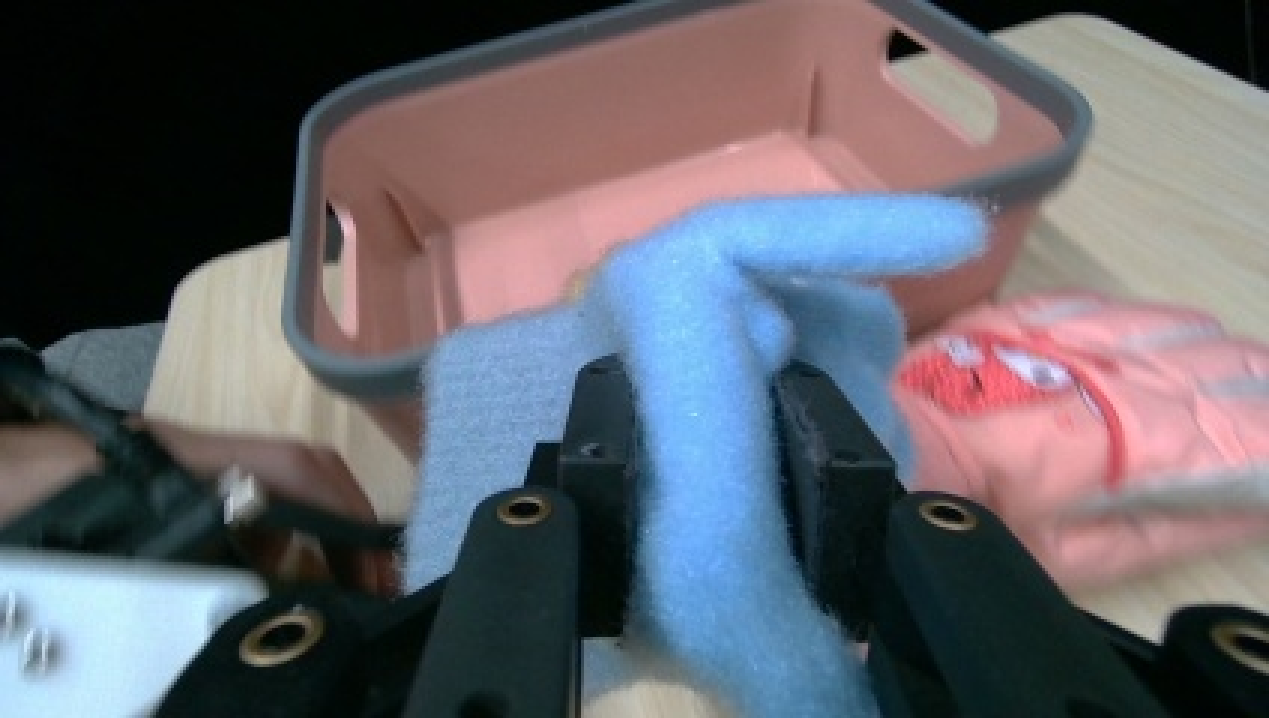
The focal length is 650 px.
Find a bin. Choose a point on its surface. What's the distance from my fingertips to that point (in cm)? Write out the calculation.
Where the fingertips would meet: pixel (684, 396), depth: about 11.2 cm
Bin: pixel (345, 360), depth: about 19.5 cm
Ahead = object depth - fingertip depth = 19.5 - 11.2 = 8.3 cm
Right of the fingertips: about -9.5 cm
Down from the fingertips: about -0.6 cm
Straight-line distance = sqrt(ahead^2 + right^2 + down^2) = sqrt(8.3^2 + (-9.5)^2 + (-0.6)^2) = 12.6 cm
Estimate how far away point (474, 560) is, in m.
0.061
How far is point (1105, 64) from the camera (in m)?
0.390
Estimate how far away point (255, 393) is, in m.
0.313
